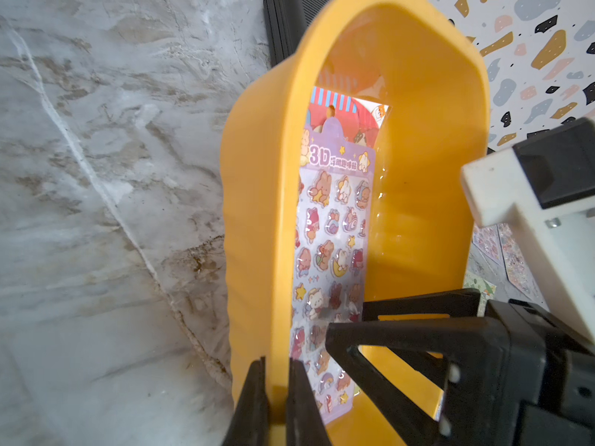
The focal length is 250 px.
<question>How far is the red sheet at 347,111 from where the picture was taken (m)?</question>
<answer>Looks like 0.152 m.</answer>
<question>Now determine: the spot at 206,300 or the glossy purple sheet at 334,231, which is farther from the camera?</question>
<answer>The spot at 206,300 is further away.</answer>
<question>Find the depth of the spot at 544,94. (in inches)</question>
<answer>Around 22.9 in.</answer>
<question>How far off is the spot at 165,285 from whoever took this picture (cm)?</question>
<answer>The depth is 17.1 cm.</answer>
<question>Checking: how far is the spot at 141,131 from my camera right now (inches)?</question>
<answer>The camera is 7.8 in from the spot at 141,131.</answer>
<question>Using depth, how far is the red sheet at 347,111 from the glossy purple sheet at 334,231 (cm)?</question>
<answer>It comes to 6.7 cm.</answer>
